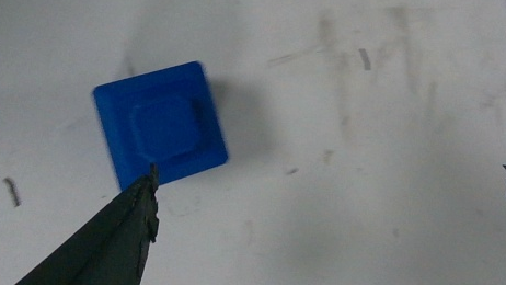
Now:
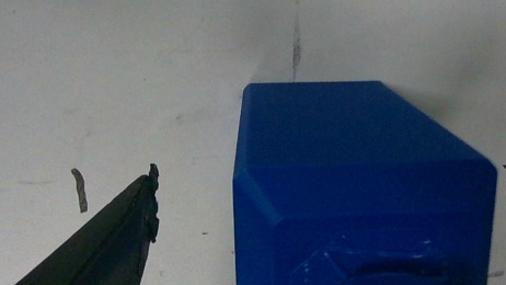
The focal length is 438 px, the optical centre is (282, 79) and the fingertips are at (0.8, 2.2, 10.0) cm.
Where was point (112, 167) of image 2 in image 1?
[32, 170]
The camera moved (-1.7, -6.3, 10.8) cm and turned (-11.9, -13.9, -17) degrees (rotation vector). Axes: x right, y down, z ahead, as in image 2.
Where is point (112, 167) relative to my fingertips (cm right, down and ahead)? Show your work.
In image 1: (32, 170)
Lens distortion: small
With the camera's turn undone = (32, 170) rotated by (11.9, 13.9, 17) degrees = (157, 20)
Disparity in y = 20 − 167 = -147 px
Pixels from centre = 20 − 79 = -59 px
Depth = (focal length × move down − pixels from centre × move ahead) / disparity = (438 × (-6.3) − (-59) × 10.8) / (-147) = (-2759.4 − (-637.2)) / (-147) = -2122.2 / (-147) = 14.4 cm
Right of the camera = (x − centre x) × depth / focal length = (112 − 282) × 14.4 / 438 = -5.6 cm
Down from the camera = (y − centre y) × depth / focal length = (167 − 79) × 14.4 / 438 = 2.9 cm
Offset = (right, down, depth) − fingertips = (-5.6, 2.9, 14.4) − (0.8, 2.2, 10.0) = (-6.4, 0.7, 4.4) cm
If I closed now, would that point be between the fingertips? no
